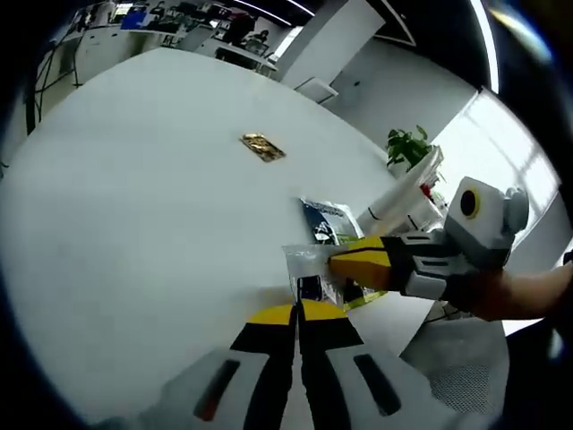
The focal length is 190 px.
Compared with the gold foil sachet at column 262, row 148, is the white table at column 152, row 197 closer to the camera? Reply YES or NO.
YES
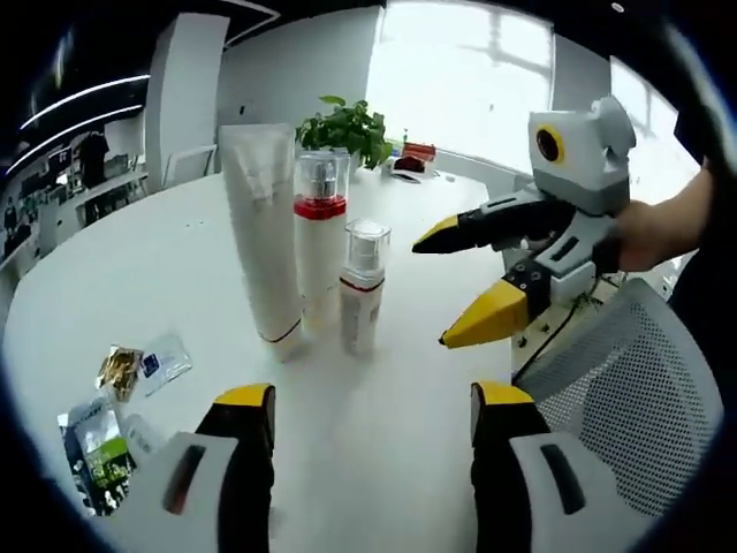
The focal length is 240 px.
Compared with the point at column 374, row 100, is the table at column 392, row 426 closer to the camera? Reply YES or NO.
YES
